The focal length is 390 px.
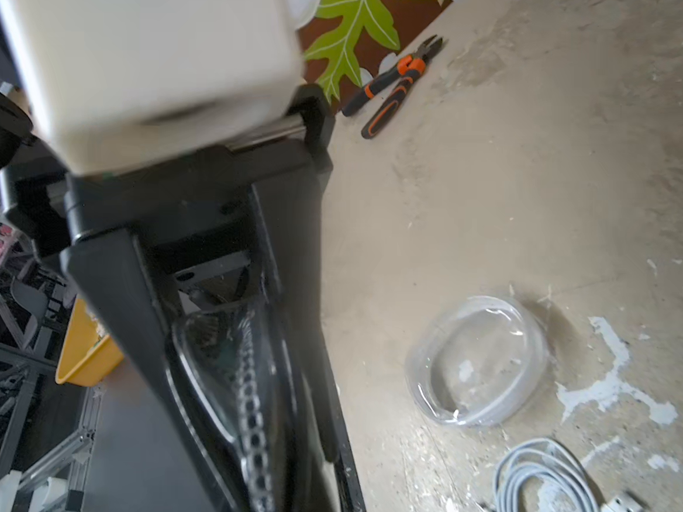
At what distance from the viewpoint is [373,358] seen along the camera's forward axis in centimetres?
41.7

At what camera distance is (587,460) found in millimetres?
291

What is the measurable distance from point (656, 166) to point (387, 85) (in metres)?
0.34

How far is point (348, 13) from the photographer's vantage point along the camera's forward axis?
2.027 feet

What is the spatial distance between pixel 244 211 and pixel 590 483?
287 mm

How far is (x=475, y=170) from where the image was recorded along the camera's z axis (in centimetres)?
44.5

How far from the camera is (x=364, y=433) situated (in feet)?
1.27

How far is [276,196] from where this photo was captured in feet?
0.38

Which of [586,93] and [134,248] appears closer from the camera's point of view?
[134,248]

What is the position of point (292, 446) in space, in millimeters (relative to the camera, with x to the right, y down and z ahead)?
(-11, 36, 81)

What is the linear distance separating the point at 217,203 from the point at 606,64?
0.43 m

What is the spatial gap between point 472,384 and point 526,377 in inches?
1.88

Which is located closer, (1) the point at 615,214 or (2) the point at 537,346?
(2) the point at 537,346

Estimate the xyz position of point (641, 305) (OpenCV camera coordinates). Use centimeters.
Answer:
(19.9, 3.1, 31.3)

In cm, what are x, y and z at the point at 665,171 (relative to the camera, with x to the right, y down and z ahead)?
(23.4, -5.9, 34.2)

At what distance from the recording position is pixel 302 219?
117mm

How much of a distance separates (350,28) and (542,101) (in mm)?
332

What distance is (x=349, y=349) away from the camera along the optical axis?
438 millimetres

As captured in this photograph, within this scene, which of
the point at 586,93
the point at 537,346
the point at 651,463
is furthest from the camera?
the point at 586,93

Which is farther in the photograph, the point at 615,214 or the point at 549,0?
the point at 549,0

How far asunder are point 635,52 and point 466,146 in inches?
5.87

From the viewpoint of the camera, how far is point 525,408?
32.5 cm

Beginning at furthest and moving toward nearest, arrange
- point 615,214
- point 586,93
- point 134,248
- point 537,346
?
point 586,93, point 615,214, point 537,346, point 134,248
